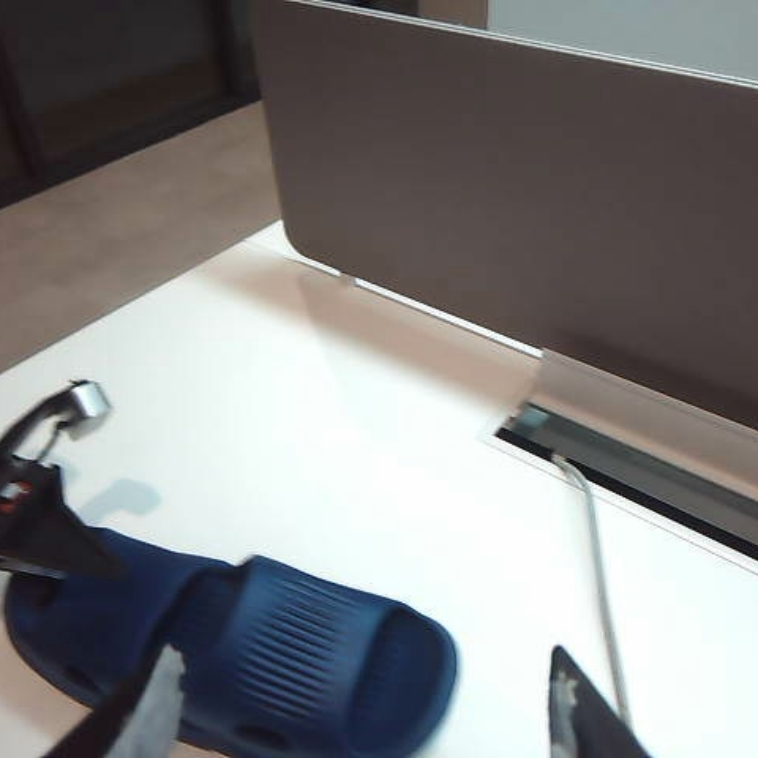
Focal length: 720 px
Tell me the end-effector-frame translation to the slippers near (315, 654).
Left: 6.9 cm, down: 30.1 cm, forward: 22.9 cm
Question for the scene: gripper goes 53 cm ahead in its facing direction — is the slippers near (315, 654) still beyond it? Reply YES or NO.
NO
